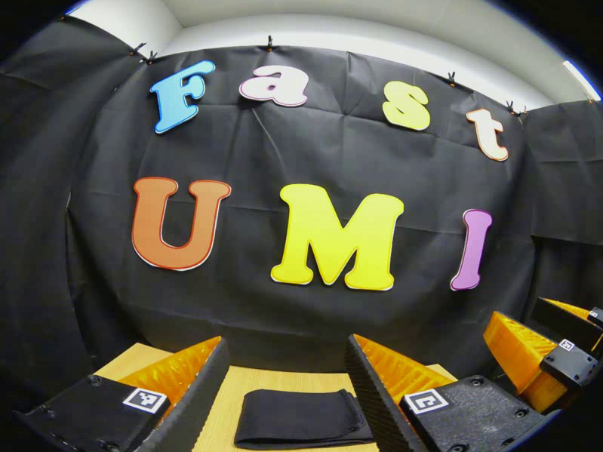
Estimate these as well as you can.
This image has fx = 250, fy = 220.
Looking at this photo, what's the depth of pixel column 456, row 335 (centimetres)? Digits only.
59.7

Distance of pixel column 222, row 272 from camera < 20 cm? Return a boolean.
False

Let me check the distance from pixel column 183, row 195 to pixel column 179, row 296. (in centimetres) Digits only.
27.7

